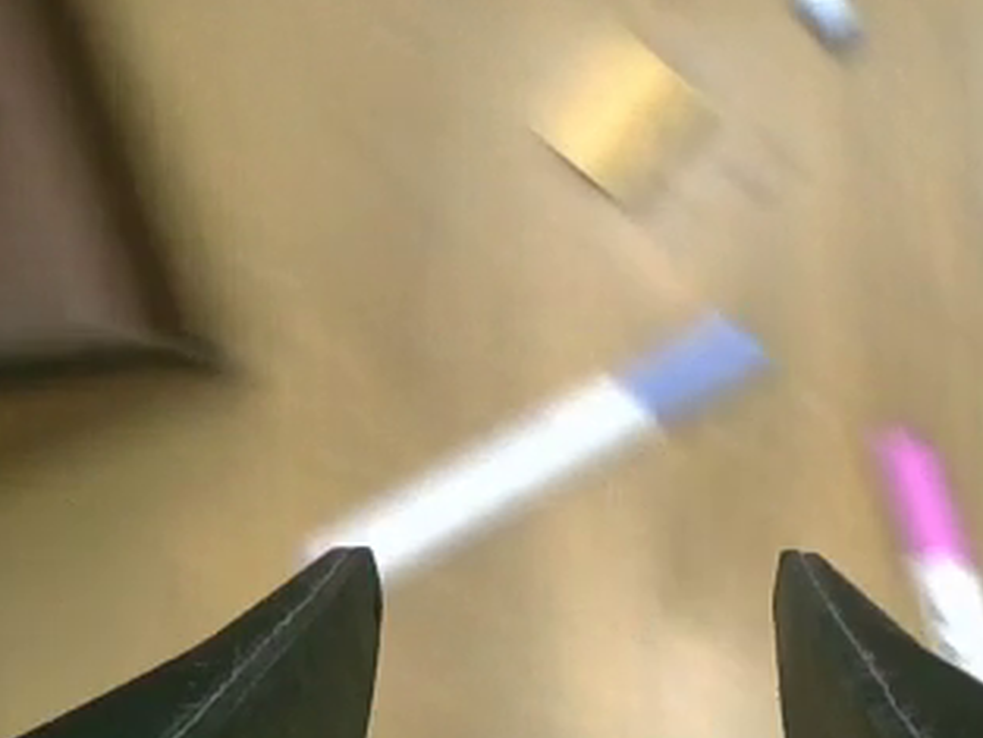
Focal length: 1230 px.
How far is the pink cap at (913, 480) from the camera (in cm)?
28.0
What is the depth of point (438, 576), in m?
0.301
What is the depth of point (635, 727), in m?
0.294
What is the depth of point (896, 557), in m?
0.284
